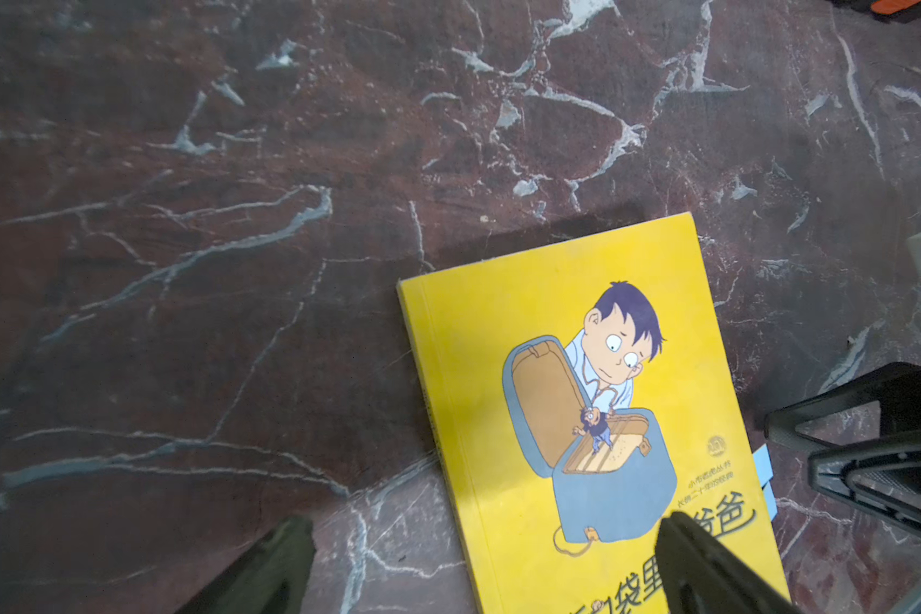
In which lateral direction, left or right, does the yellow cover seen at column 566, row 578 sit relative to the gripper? right
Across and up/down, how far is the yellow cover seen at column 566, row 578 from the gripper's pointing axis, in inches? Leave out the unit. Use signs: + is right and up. (1.4, -2.8)
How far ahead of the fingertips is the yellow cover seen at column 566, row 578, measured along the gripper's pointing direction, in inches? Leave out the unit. 1.1
